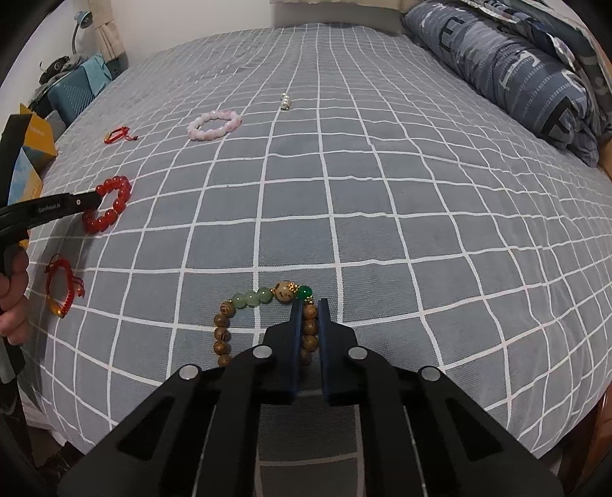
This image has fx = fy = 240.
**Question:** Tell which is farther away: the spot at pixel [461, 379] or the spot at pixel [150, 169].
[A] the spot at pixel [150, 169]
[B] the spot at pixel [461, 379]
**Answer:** A

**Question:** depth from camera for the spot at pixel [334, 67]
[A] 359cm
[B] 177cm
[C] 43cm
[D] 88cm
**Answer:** C

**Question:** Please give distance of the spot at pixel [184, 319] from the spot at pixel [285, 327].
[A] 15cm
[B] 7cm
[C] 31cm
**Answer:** B

